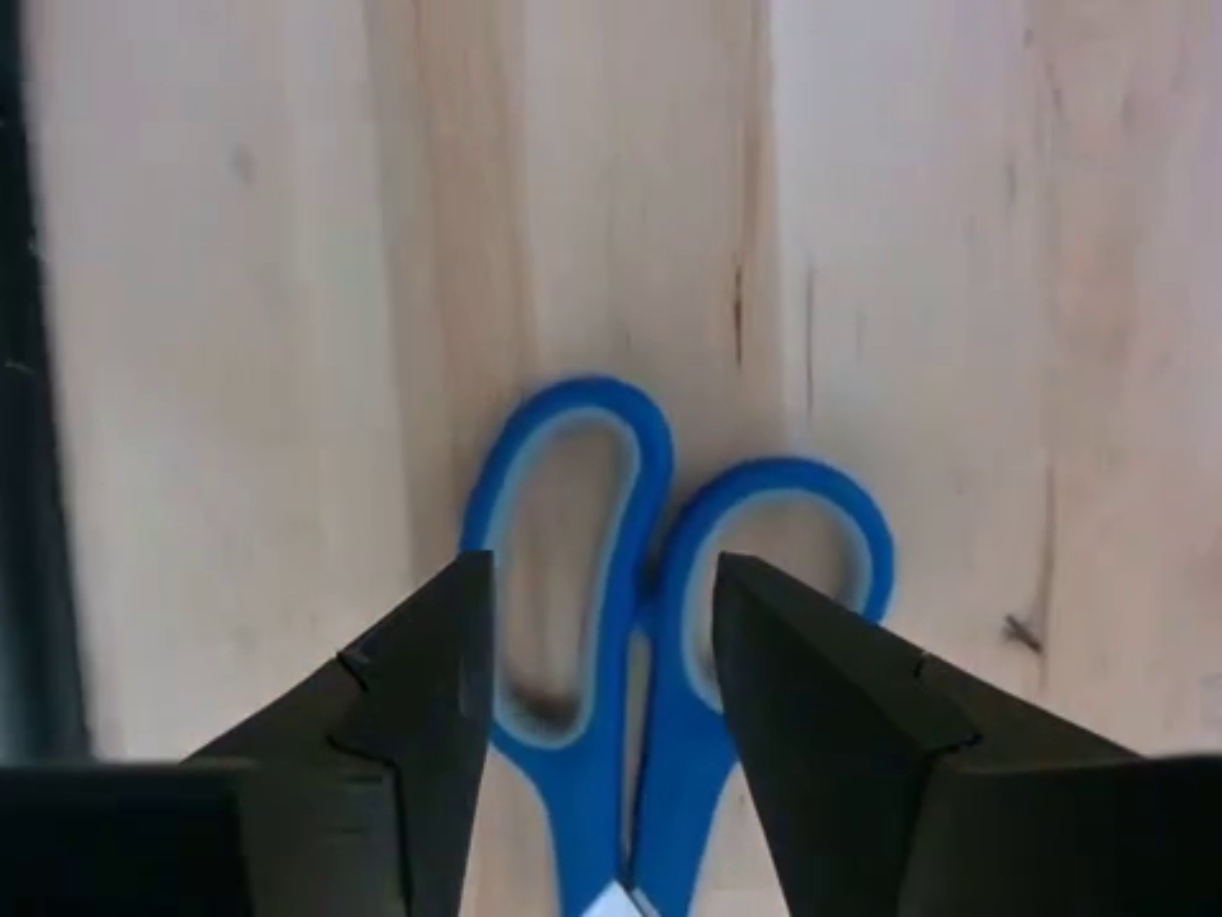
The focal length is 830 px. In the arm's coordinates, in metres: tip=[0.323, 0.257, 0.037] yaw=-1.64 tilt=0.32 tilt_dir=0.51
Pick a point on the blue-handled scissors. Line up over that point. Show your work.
Blue-handled scissors: at (670, 689)
Spot straight below the gripper: (637, 543)
Gap right in the picture ≈ 0.006 m
Gap up in the picture ≈ -0.025 m
Picture right, in the arm's axes = (cos(yaw), sin(yaw)) = (cos(-1.64), sin(-1.64)) = (-0.069, -0.998)
Picture up, in the arm's axes = (-sin(yaw), cos(yaw)) = (0.998, -0.069)
Move = gap right × picture right + gap up × picture up = 0.006 × (-0.069, -0.998) + (-0.025) × (0.998, -0.069) = (-0.025, -0.004) m
New position = tip + move = (0.323, 0.257) + (-0.025, -0.004) = (0.298, 0.253) m
Distance to move = √((-0.025)² + (-0.004)²) = 0.025 m
Lined up before the move (within 0.02 m)? 0.025 ≥ 0.02, so no
